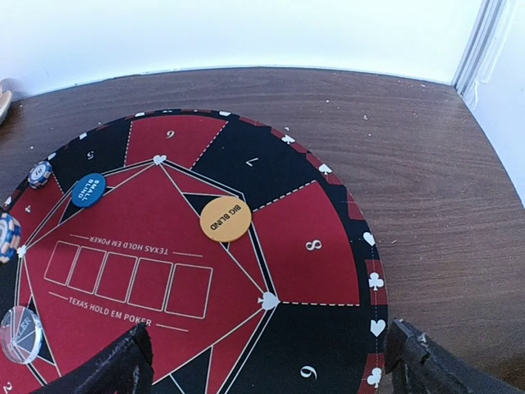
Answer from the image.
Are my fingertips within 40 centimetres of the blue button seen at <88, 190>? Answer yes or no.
yes

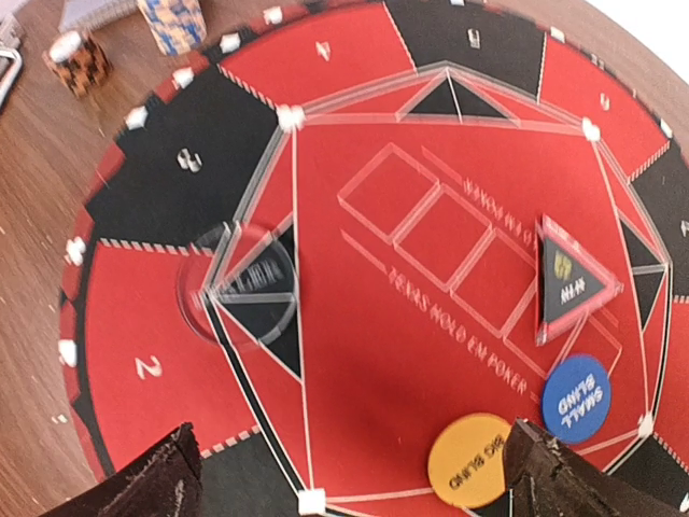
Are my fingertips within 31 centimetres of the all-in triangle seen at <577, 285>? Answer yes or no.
yes

